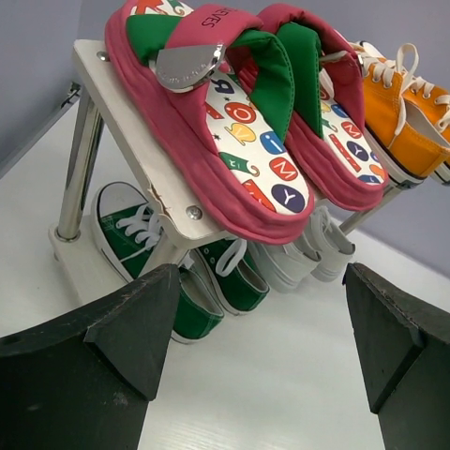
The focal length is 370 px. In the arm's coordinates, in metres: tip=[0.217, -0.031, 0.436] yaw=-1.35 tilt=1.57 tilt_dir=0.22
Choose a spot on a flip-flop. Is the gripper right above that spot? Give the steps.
Flip-flop: pixel (220, 133)
Where the gripper would land: (97, 435)
Gap right in the image ≈ -0.014 m (measured parallel to the ground, though from here the point appears right of the landing spot)
Gap up in the image ≈ 0.129 m
Image right, in the arm's axes = (cos(yaw), sin(yaw)) = (cos(-1.35), sin(-1.35)) = (0.219, -0.976)
Image up, in the arm's axes = (-sin(yaw), cos(yaw)) = (0.976, 0.219)
Move = gap right × image right + gap up × image up = -0.014 × (0.219, -0.976) + 0.129 × (0.976, 0.219) = (0.123, 0.042) m
Target = tip + move = (0.217, -0.031) + (0.123, 0.042) = (0.340, 0.011) m
Distance to move = √(0.123² + 0.042²) = 0.130 m
Lined up (within 0.02 m)? 0.130 ≥ 0.02, so no
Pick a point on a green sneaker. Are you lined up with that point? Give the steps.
Green sneaker: pixel (239, 288)
Where the gripper would land: (97, 435)
Gap right in the image ≈ 0.121 m
Gap up in the image ≈ 0.178 m
Image right, in the arm's axes = (cos(yaw), sin(yaw)) = (cos(-1.35), sin(-1.35)) = (0.219, -0.976)
Image up, in the arm's axes = (-sin(yaw), cos(yaw)) = (0.976, 0.219)
Move = gap right × image right + gap up × image up = 0.121 × (0.219, -0.976) + 0.178 × (0.976, 0.219) = (0.200, -0.079) m
Target = tip + move = (0.217, -0.031) + (0.200, -0.079) = (0.417, -0.110) m
Distance to move = √(0.200² + (-0.079)²) = 0.215 m
Lined up (within 0.02 m)? 0.215 ≥ 0.02, so no
